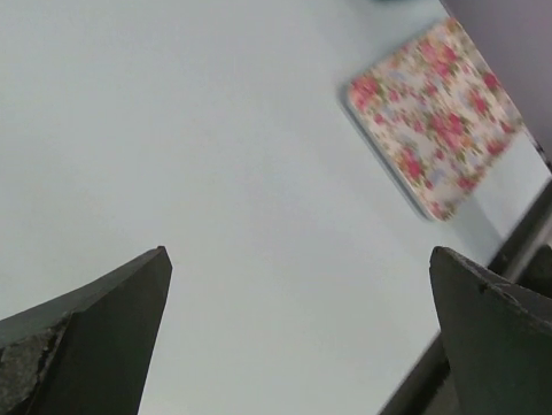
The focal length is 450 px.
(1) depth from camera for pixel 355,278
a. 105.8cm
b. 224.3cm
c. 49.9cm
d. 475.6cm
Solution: c. 49.9cm
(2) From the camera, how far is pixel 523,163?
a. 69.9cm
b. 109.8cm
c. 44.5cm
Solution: a. 69.9cm
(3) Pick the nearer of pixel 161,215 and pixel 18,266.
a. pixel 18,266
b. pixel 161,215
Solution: a. pixel 18,266
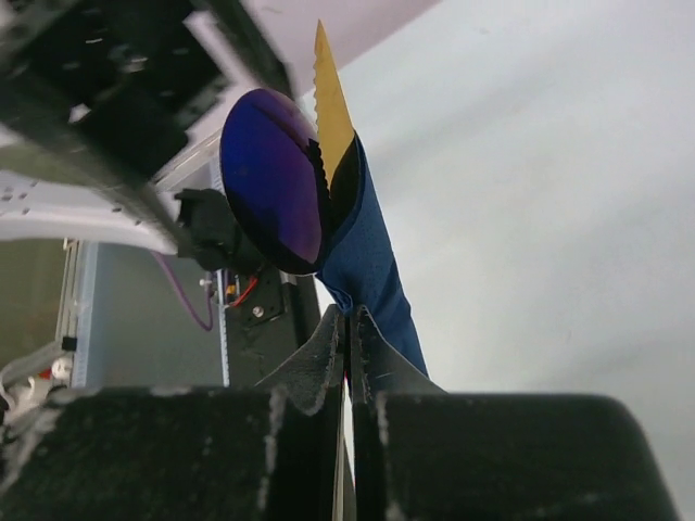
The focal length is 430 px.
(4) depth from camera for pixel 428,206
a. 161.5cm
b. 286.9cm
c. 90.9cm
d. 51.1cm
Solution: d. 51.1cm
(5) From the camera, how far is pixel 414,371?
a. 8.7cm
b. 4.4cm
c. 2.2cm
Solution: a. 8.7cm
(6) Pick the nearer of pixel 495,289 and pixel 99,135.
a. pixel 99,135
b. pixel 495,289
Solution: a. pixel 99,135
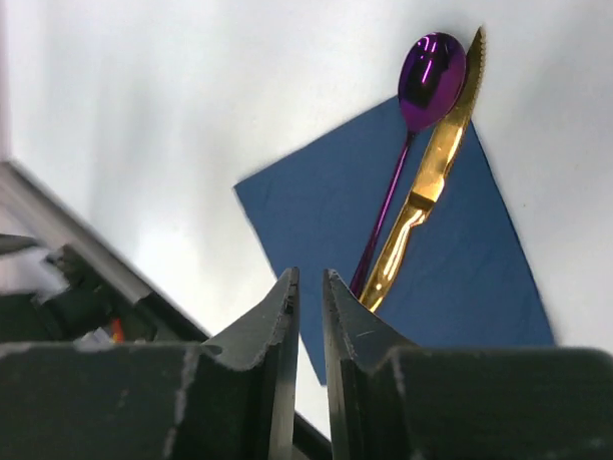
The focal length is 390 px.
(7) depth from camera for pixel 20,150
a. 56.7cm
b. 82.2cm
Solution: a. 56.7cm
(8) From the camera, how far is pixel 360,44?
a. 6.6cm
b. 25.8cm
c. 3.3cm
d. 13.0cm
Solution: b. 25.8cm
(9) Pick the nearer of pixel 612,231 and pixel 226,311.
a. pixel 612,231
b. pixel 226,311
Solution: a. pixel 612,231
